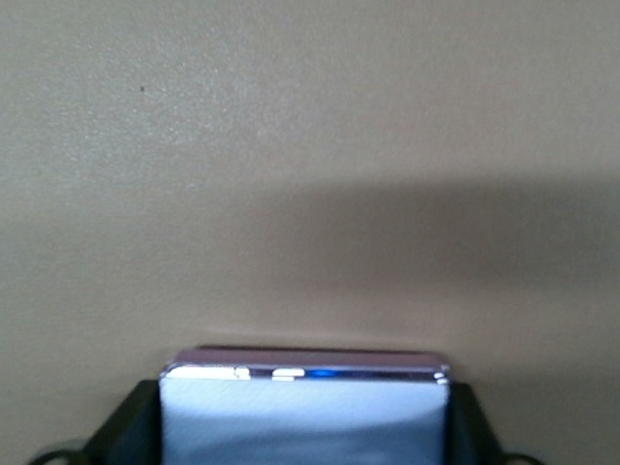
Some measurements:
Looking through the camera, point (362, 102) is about 14.3 centimeters away.
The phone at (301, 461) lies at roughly 14.0 centimeters from the camera.
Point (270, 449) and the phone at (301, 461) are 0.9 centimeters apart.
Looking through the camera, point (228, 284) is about 15.3 centimeters away.
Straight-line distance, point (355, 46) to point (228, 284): 7.5 centimeters.
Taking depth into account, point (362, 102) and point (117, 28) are 7.1 centimeters apart.
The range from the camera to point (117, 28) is 14.8 centimeters.
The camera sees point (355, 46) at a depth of 14.1 centimeters.
